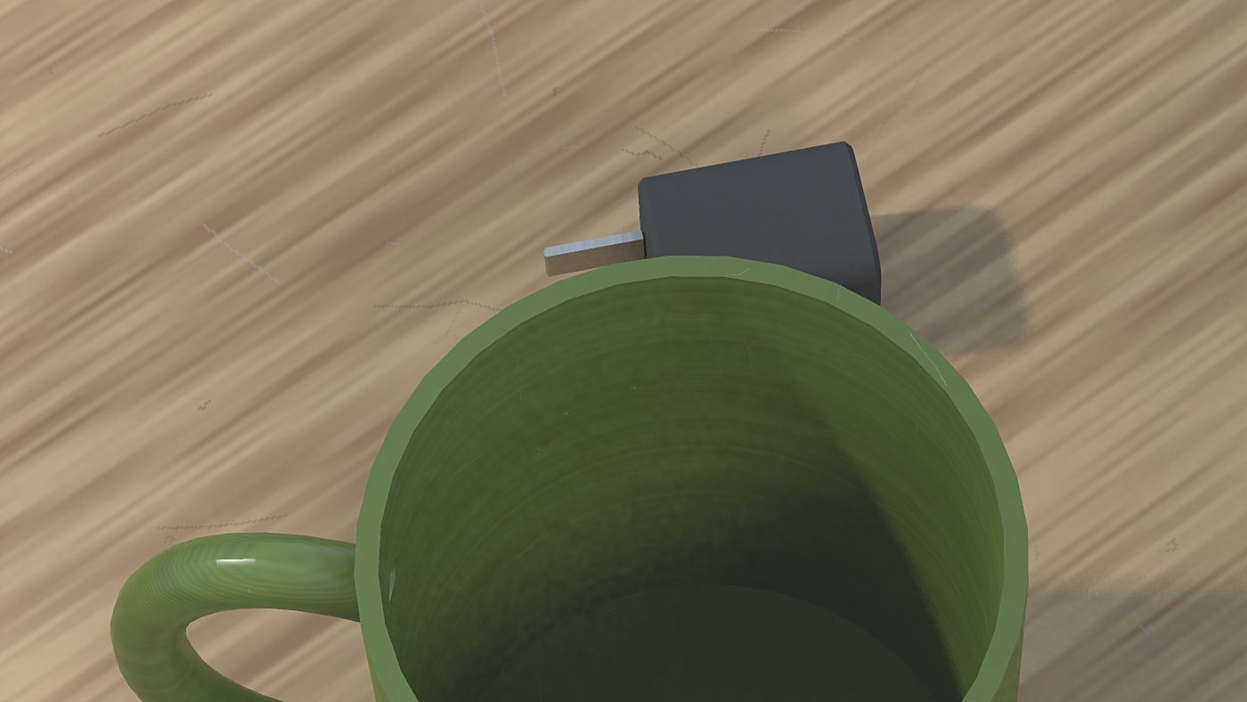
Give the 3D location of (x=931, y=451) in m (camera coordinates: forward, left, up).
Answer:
(0.628, -0.040, -0.013)

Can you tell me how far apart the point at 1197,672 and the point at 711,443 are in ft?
0.28

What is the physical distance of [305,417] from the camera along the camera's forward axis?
0.72 metres

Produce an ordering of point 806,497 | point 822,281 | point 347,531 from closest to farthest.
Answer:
point 822,281 < point 806,497 < point 347,531

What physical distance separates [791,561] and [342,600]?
9.6cm

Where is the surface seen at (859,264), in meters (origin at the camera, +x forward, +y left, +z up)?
(0.701, -0.034, 0.013)

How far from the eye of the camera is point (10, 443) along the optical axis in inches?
28.42

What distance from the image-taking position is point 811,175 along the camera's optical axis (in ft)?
2.32

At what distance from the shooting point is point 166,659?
64.0 centimetres

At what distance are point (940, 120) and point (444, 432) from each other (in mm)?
147

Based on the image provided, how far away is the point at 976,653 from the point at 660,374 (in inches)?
2.29

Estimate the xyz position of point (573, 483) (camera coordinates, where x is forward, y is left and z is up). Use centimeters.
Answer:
(66.4, 0.7, -1.8)

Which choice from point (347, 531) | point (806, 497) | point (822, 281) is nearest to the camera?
point (822, 281)

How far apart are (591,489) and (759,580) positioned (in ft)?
0.14

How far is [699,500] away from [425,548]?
0.06m

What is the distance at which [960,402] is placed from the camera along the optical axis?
609 millimetres

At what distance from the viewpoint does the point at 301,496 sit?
0.72m

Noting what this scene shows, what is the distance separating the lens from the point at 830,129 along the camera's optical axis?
29.19 inches

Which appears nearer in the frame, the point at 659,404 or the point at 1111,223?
the point at 659,404

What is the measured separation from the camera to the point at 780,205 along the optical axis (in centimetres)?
70.4

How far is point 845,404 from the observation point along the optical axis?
638mm

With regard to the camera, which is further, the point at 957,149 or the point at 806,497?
the point at 957,149
